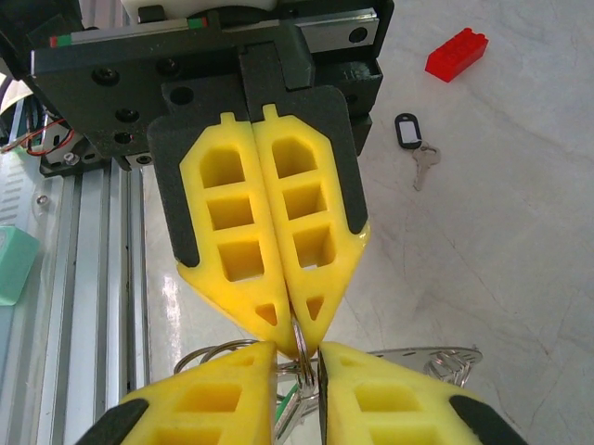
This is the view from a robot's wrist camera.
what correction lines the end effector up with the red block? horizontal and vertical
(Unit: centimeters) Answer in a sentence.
Shift it 17.6 cm to the right and 6.7 cm up.
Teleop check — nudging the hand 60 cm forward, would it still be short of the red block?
No
